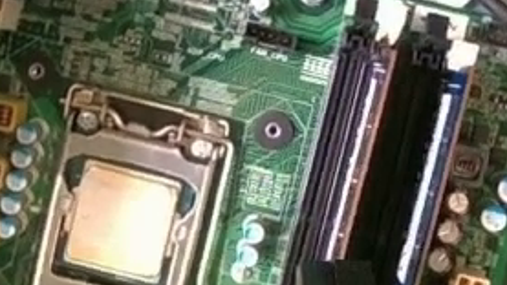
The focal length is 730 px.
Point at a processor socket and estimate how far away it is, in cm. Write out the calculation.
Pixel: (132, 221)
Edge pixels: (54, 197), (212, 226)
Span in pixels = √((212 - 54)² + (226 - 197)²) = 161 px
Actual span ≈ 4.9 cm
Depth = focal length · actual span / span in pixels = 730 · 4.9 / 161 = 22.2 cm
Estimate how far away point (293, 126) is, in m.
0.22
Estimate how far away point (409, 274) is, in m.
0.20
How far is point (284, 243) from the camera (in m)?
0.22
